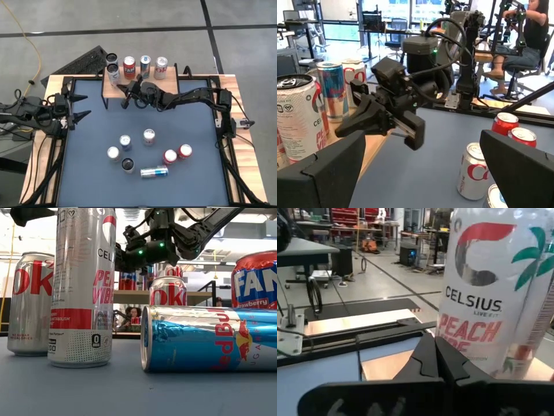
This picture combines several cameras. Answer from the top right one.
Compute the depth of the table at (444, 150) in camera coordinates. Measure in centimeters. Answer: Around 59.4 centimeters.
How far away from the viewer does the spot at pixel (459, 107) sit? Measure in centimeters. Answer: Around 82.1 centimeters.
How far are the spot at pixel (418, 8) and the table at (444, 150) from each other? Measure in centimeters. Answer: Around 429.0 centimeters.
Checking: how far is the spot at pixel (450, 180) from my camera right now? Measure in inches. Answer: Around 19.1 inches.
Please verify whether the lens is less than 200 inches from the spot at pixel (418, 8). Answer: Yes.
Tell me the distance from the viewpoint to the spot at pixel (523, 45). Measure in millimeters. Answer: Around 2036 millimeters.
